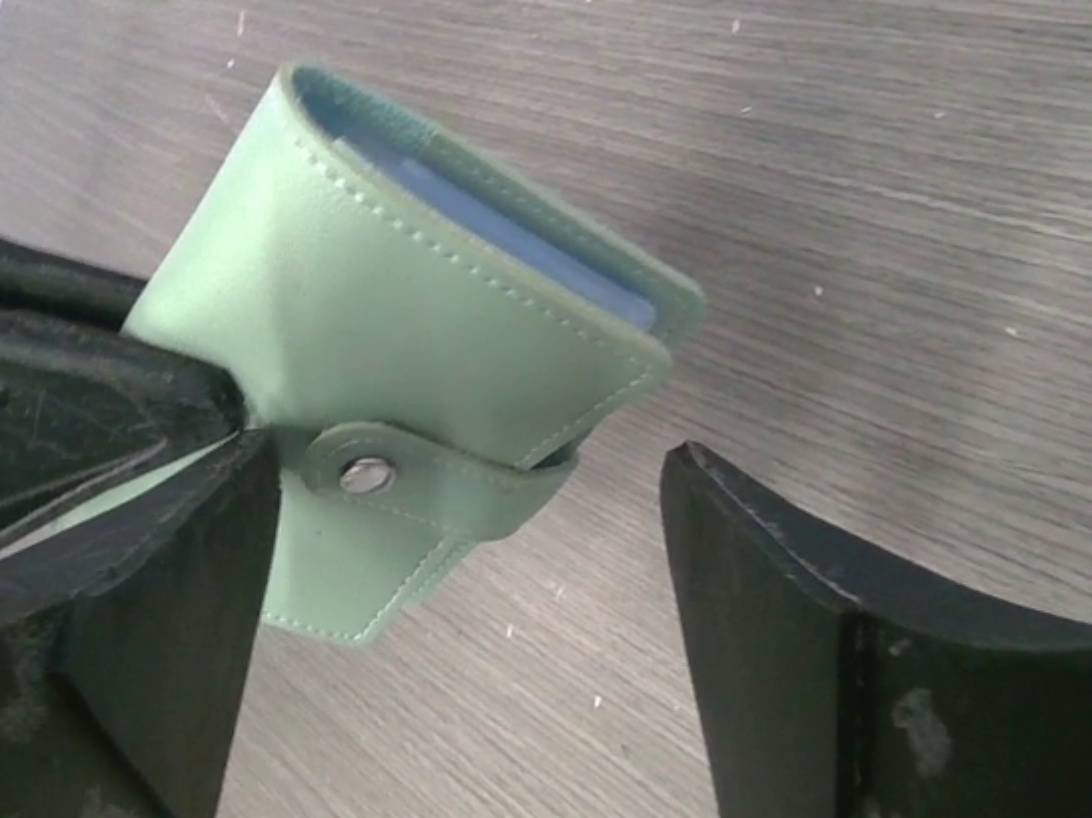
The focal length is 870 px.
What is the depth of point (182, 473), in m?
0.122
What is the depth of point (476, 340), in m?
0.130
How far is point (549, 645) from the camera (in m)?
0.261
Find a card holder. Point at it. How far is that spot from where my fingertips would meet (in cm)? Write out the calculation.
Where the fingertips would meet: pixel (468, 460), depth: about 14.9 cm
Card holder: pixel (430, 318), depth: about 12.8 cm
Ahead = object depth - fingertip depth = 12.8 - 14.9 = -2.1 cm
Right of the fingertips: about -0.5 cm
Down from the fingertips: about -2.3 cm
Total distance = sqrt(ahead^2 + right^2 + down^2) = sqrt((-2.1)^2 + (-0.5)^2 + (-2.3)^2) = 3.2 cm
